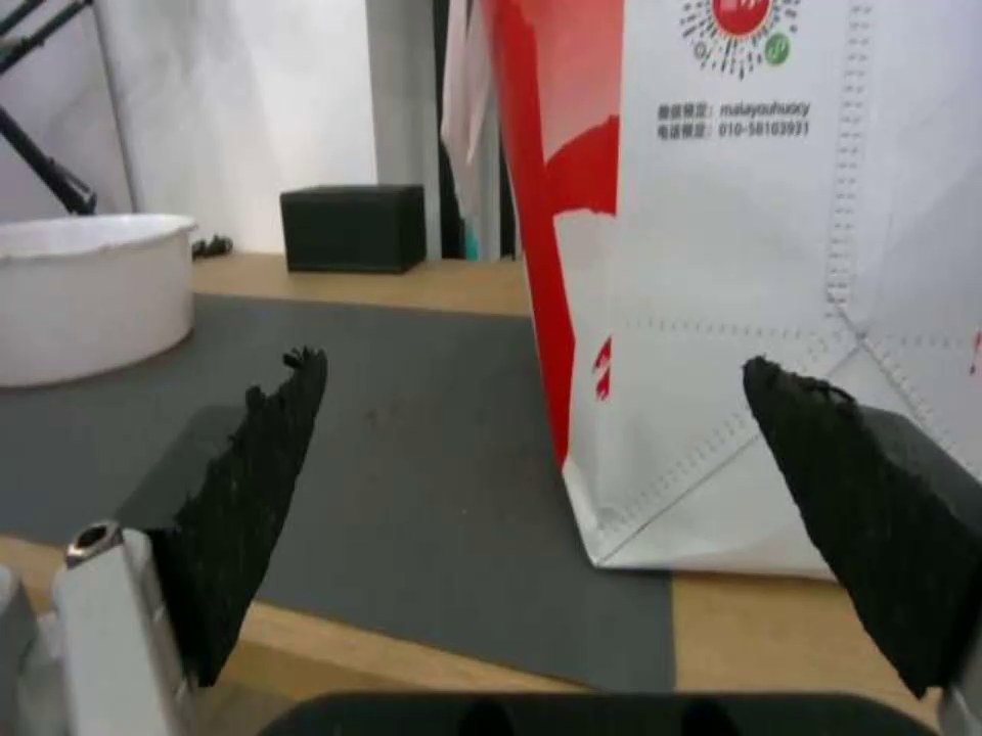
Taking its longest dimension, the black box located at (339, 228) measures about 23 centimeters.
